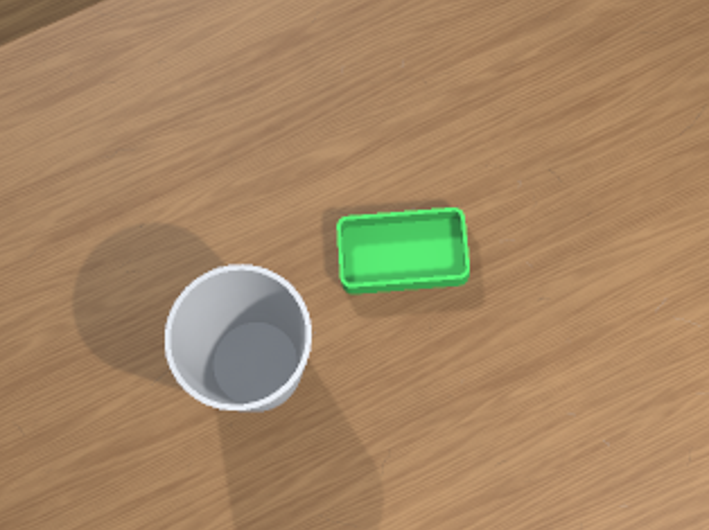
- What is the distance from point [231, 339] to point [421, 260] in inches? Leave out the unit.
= 4.7
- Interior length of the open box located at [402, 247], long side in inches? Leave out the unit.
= 2.8
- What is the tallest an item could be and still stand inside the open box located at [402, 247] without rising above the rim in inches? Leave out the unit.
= 0.6
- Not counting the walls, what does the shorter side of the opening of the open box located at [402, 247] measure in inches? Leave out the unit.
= 1.5
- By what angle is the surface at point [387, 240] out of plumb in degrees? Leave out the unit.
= 90
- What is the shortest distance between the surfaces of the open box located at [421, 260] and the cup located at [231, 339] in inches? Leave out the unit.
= 1.5
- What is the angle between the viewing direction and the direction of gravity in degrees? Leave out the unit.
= 15
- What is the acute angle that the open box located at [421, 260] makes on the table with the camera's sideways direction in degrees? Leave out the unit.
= 4
